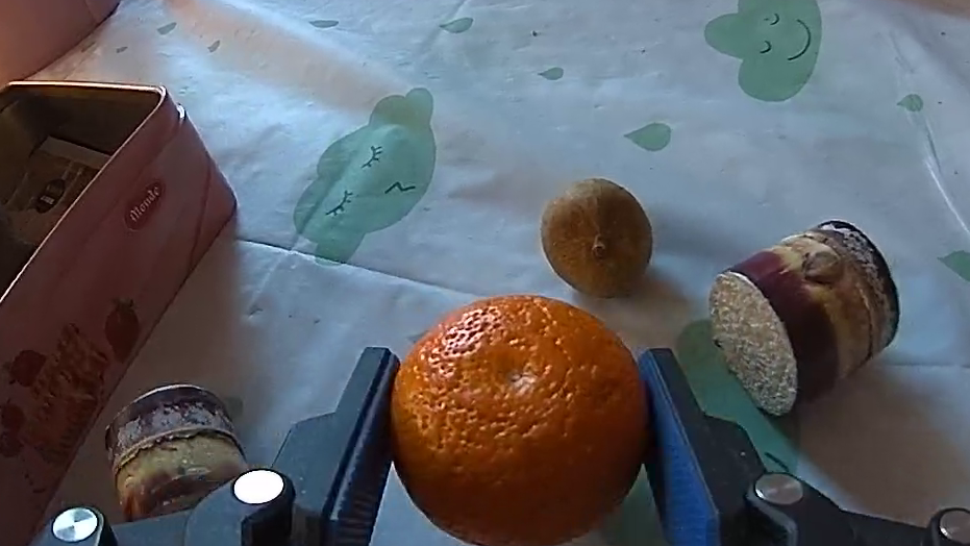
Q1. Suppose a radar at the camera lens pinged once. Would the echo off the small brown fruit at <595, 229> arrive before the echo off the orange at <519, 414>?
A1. No.

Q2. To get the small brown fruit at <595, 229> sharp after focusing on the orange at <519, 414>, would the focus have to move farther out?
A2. Yes.

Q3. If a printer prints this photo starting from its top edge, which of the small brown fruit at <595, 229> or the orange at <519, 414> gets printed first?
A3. The small brown fruit.

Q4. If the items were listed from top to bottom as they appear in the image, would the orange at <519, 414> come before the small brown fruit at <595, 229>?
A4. No.

